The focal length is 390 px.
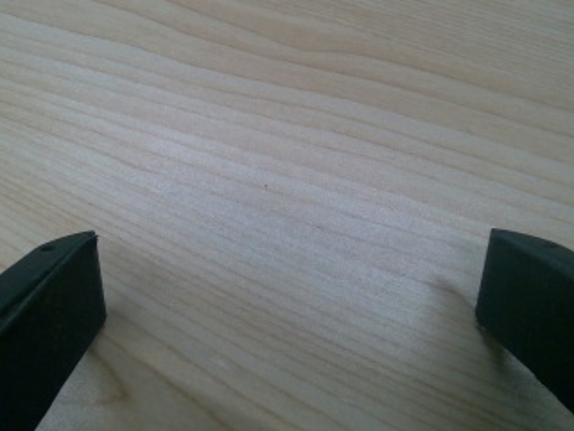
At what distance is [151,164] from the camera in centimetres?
11.3

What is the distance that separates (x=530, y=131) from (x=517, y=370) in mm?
74

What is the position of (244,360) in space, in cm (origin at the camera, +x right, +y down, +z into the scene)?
(-1.0, 3.4, 9.0)

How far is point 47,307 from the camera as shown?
6.0 centimetres

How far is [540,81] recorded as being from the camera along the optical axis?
139 mm

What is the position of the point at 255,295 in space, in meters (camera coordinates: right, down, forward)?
(-0.008, 0.020, 0.098)

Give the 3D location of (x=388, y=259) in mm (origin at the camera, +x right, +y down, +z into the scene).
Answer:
(26, 12, 105)

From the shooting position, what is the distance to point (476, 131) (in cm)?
12.7

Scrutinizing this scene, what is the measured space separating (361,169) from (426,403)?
0.063 metres

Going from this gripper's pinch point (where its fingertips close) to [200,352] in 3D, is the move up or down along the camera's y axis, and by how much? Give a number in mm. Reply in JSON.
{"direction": "down", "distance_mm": 26}

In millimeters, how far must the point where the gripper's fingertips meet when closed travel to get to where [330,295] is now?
23

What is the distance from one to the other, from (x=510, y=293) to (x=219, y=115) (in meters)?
0.091

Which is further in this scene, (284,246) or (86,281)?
(284,246)

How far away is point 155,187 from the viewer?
0.358 feet

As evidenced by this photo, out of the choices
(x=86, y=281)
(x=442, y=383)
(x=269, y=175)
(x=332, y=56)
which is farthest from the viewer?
(x=332, y=56)

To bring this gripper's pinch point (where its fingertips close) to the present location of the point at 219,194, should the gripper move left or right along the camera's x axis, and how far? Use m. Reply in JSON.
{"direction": "left", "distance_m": 0.018}

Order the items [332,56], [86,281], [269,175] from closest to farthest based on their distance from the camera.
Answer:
[86,281], [269,175], [332,56]

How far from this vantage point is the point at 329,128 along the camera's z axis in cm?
12.4

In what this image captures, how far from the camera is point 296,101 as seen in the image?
0.128 m

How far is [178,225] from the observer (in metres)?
0.104

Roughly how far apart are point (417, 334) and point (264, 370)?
0.124 feet

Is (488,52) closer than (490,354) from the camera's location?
No

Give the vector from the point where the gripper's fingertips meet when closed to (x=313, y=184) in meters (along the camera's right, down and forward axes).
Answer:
(0.009, -0.016, 0.001)

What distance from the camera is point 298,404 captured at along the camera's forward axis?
0.287 feet

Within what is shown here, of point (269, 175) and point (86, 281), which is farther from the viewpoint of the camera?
point (269, 175)

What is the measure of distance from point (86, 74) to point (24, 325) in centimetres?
10.2

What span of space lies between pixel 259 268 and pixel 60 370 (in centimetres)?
5.1
